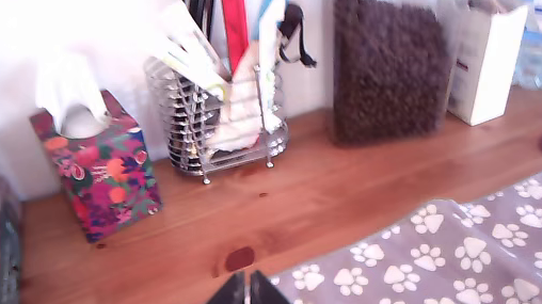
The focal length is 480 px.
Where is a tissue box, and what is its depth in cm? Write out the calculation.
Position in the image: (106, 171)
Endpoints: (62, 179), (143, 140)
Size in the image = sqrt((143 - 62)**2 + (179 - 140)**2) = 90 px
Actual size ~ 9.3 cm
Depth = focal length * actual size / size in the image = 480 * 9.3 / 90 = 49.6 cm
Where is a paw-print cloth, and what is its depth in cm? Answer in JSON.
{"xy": [453, 288], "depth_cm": 44.7}
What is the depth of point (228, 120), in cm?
57.6
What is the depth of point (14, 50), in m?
0.53
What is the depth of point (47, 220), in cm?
60.7
